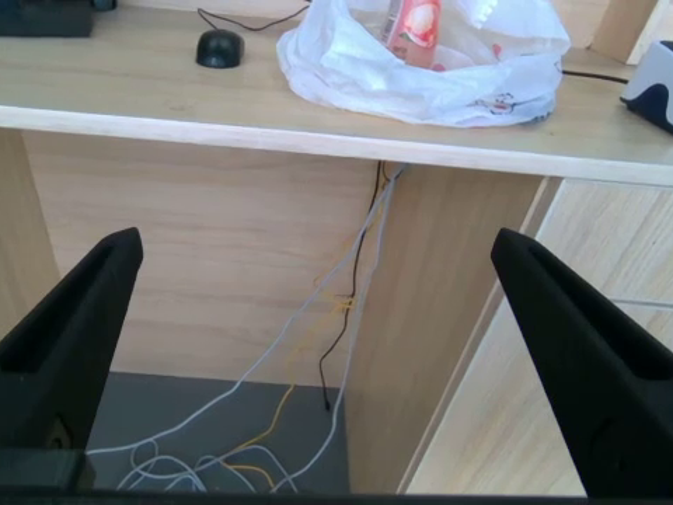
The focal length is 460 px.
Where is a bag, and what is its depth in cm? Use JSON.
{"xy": [488, 86], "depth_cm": 37.2}
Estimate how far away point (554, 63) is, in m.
0.462
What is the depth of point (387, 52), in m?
0.341
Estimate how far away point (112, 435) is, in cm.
116.2
